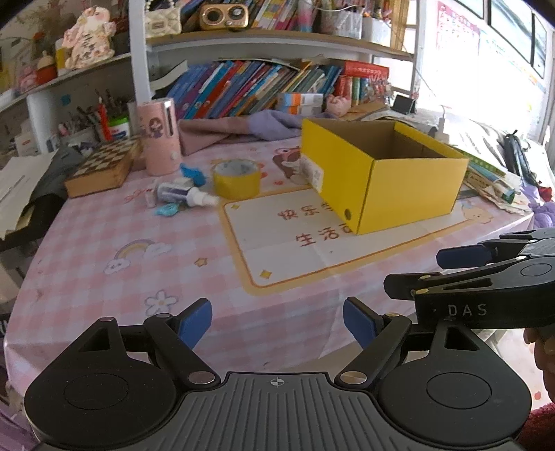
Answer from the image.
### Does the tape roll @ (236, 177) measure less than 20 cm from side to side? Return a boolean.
True

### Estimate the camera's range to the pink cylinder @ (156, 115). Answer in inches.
17.0

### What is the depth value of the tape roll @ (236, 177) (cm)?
41.1

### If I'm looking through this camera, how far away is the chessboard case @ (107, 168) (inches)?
17.7

